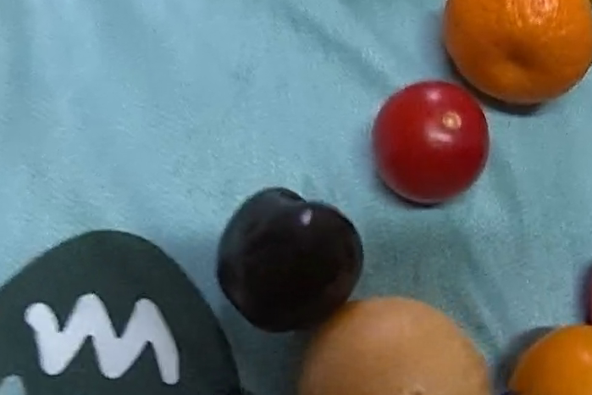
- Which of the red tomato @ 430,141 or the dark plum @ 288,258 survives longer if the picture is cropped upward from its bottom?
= the red tomato
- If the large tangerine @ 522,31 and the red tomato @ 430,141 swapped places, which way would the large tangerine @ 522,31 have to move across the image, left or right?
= left
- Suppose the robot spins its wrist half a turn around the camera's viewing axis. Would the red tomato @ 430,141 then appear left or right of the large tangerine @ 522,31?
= right
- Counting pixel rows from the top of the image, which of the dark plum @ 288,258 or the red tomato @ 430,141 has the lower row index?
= the red tomato
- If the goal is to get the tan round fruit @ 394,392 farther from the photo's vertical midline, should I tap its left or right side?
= left
